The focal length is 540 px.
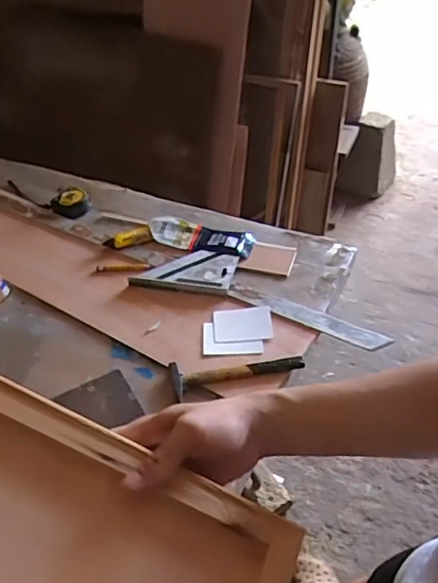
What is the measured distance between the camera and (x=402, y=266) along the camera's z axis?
2.134 meters

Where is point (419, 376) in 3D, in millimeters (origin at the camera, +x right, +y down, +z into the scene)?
(155, 67, 413)

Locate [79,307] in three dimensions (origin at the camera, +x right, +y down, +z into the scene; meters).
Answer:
(-0.243, 0.031, 0.932)

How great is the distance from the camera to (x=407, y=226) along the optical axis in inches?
90.23

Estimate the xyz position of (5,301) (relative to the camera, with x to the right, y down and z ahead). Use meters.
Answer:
(-0.386, 0.021, 0.967)

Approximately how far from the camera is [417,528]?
1.379 meters

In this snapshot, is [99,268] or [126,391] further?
[99,268]

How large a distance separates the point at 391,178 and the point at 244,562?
2.331 meters

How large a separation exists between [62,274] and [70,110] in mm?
962

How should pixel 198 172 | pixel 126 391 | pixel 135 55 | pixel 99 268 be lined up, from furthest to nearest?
pixel 198 172 > pixel 135 55 > pixel 99 268 > pixel 126 391

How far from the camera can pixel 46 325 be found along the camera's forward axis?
36.15 inches

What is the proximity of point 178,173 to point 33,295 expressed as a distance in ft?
3.342

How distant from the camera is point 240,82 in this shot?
1724mm

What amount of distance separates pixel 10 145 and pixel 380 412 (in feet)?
6.399

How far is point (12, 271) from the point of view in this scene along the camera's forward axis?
1032 mm

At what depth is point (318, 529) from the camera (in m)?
1.382

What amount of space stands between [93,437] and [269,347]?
51.3cm

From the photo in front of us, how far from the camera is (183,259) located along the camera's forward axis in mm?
1003

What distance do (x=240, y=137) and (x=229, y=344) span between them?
113.7cm

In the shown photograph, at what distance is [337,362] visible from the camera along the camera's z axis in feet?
5.831

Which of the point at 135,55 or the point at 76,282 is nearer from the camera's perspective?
the point at 76,282

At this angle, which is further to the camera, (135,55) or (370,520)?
(135,55)

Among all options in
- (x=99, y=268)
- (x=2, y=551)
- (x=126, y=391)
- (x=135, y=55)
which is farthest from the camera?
(x=135, y=55)
